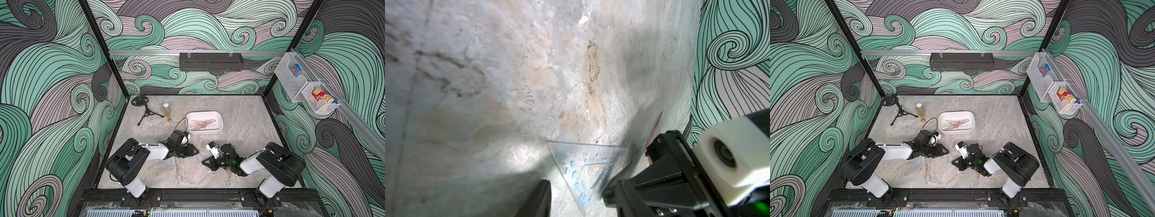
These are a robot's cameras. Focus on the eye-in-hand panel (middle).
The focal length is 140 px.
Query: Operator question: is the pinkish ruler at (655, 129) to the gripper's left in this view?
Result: no
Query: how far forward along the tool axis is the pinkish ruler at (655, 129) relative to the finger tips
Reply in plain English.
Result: Looking down the gripper's axis, the fingertips are behind the pinkish ruler at (655, 129) by 14.8 centimetres.
